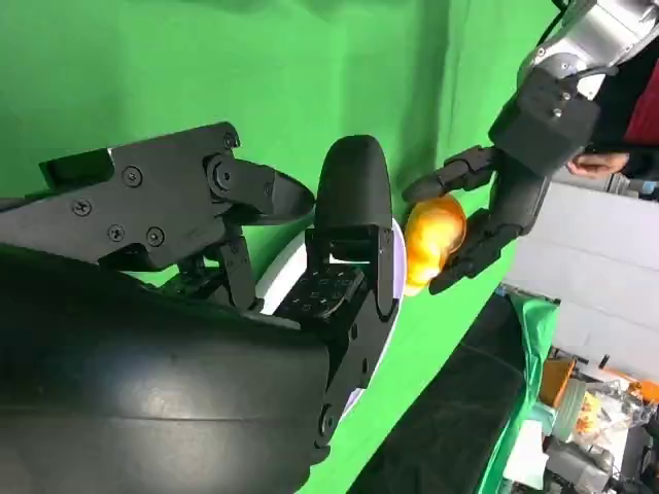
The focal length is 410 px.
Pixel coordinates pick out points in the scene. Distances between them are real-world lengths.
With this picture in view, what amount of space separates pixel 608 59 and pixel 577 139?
54mm

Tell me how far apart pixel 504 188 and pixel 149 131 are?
9.13 inches

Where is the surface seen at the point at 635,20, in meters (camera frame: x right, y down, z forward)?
(0.174, -0.132, 0.228)

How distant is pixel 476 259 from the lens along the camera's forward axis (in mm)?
308

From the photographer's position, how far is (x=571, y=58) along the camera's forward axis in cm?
24.7

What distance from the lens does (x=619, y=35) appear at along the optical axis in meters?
0.233

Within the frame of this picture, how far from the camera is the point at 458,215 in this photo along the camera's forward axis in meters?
0.319

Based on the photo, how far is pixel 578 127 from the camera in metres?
0.239

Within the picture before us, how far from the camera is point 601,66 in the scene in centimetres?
24.5

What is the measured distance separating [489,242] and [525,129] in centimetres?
8.7

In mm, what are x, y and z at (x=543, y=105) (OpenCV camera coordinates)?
(129, -88, 242)

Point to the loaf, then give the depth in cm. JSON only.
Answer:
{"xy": [435, 235], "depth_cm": 31.6}

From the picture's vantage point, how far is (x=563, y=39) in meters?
0.246

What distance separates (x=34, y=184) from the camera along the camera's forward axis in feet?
0.423
